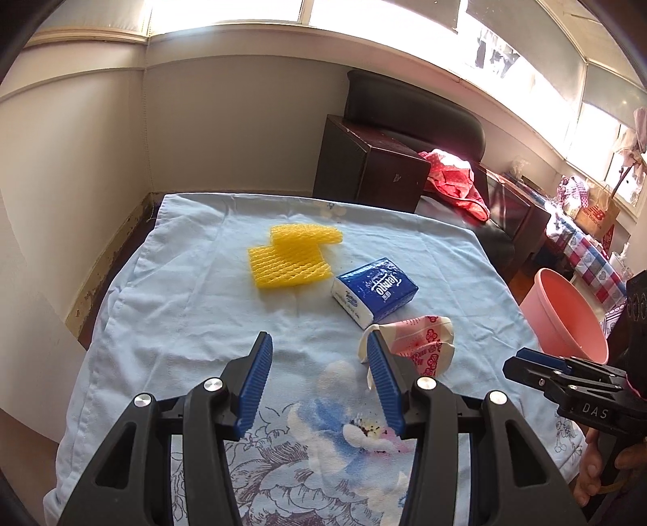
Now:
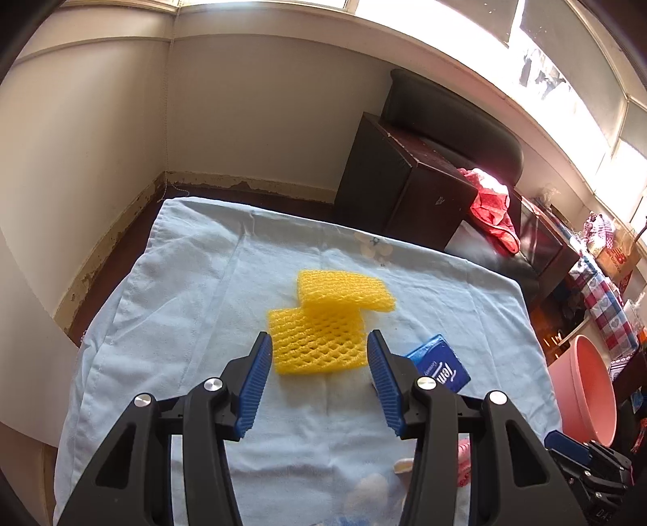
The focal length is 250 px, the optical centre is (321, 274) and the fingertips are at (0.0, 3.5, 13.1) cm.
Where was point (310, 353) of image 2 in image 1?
[280, 271]
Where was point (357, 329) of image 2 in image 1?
[315, 257]
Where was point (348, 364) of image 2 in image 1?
[309, 277]
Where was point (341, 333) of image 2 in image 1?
[302, 259]
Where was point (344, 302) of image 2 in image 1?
[303, 237]
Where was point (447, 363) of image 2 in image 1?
[392, 274]
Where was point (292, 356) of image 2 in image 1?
[266, 273]
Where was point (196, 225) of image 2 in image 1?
[192, 208]
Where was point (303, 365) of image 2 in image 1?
[274, 278]
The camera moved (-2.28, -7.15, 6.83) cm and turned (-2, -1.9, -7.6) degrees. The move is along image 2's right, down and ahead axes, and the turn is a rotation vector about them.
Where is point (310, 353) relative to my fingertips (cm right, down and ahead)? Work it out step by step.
Match in image 1: (280, 271)
Lens distortion: small
With the camera's turn undone = (280, 271) rotated by (2, 1.9, 7.6) degrees = (290, 257)
Shift in y = 257 - 353 = -96 px
Pixels from centre = 257 - 274 = -17 px
Depth = (focal length * move down - pixels from centre * move ahead) / shift = (250 * (-7.15) - (-17) * 6.83) / (-96) = (-1787.5 - (-116.11)) / (-96) = -1671.39 / (-96) = 17.4 cm
Right of the camera: about -0.8 cm
Down from the camera: about 5.7 cm
Offset = (right, down, depth) - fingertips = (-0.8, 5.7, 17.4) - (0.0, 3.5, 13.1) = (-0.8, 2.2, 4.3) cm
If I closed now, would that point be between the fingertips? no
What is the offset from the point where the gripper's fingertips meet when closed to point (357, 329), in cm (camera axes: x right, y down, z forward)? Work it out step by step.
Match in image 1: (315, 257)
Lens distortion: small
With the camera's turn undone = (315, 257) rotated by (2, 1.9, 7.6) degrees = (326, 248)
Shift in y = 248 - 329 = -81 px
Pixels from centre = 248 - 274 = -26 px
Depth = (focal length * move down - pixels from centre * move ahead) / shift = (250 * (-7.15) - (-26) * 6.83) / (-81) = (-1787.5 - (-177.58)) / (-81) = -1609.92 / (-81) = 19.9 cm
Right of the camera = (x - centre x) * depth / focal length = (357 - 321) * 19.9 / 250 = 2.9 cm
Down from the camera = (y - centre y) * depth / focal length = (329 - 274) * 19.9 / 250 = 4.4 cm
Offset = (right, down, depth) - fingertips = (2.9, 4.4, 19.9) - (0.0, 3.5, 13.1) = (2.9, 0.9, 6.8) cm
If I closed now, would that point be between the fingertips? no
